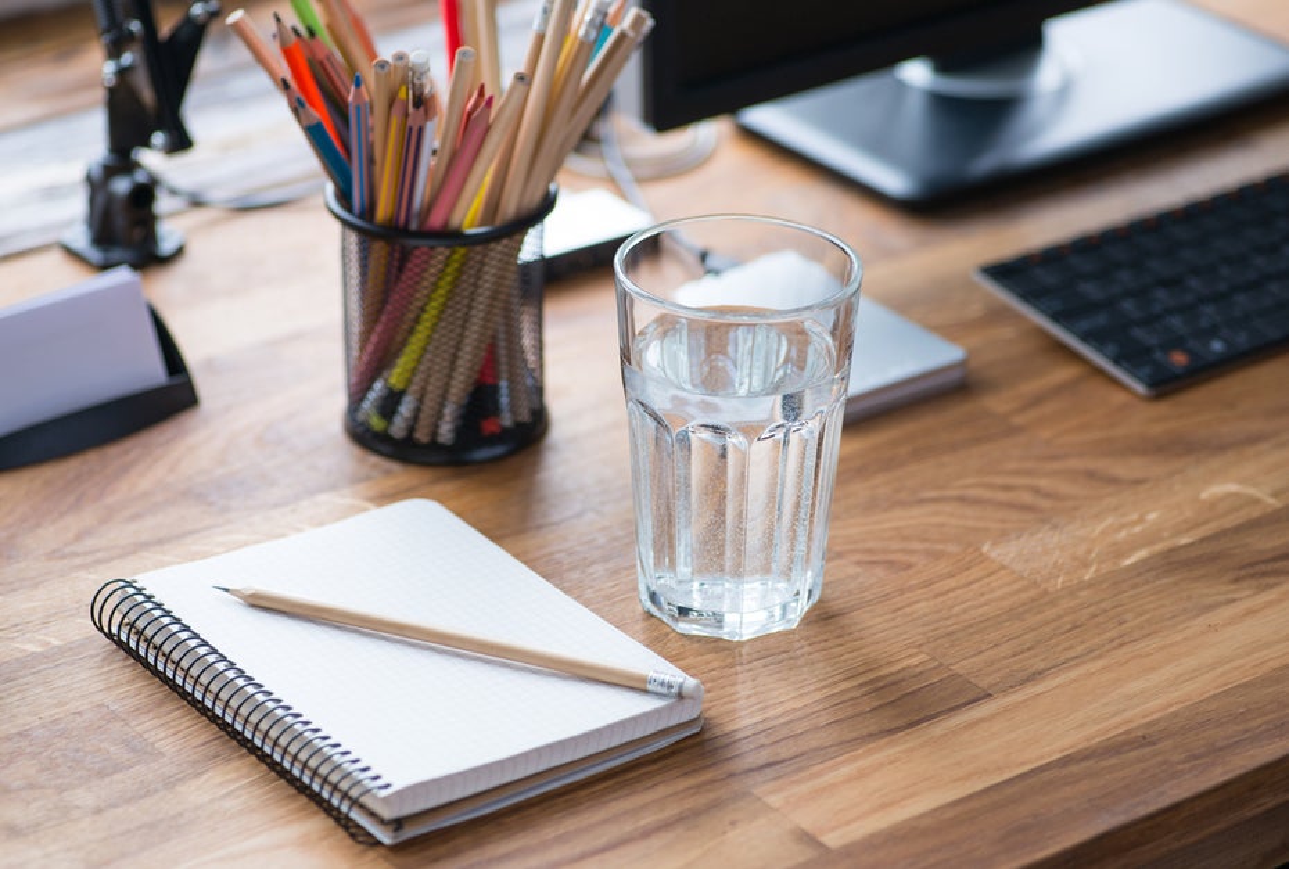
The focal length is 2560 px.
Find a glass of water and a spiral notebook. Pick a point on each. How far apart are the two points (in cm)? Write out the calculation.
Glass of water: pixel (735, 415), depth ≈ 90.2 cm
Spiral notebook: pixel (387, 686), depth ≈ 88.0 cm
Gap across the image ≈ 15.2 cm
Depth gap = 90.2 - 88.0 = 2.2 cm
Total distance = sqrt(gap across the image^2 + depth gap^2) = sqrt(15.2^2 + 2.2^2) = 15.4 cm
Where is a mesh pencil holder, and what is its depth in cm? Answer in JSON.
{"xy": [442, 337], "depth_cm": 100.7}
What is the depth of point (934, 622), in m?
0.944
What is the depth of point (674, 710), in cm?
87.4
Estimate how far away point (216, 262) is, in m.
1.199
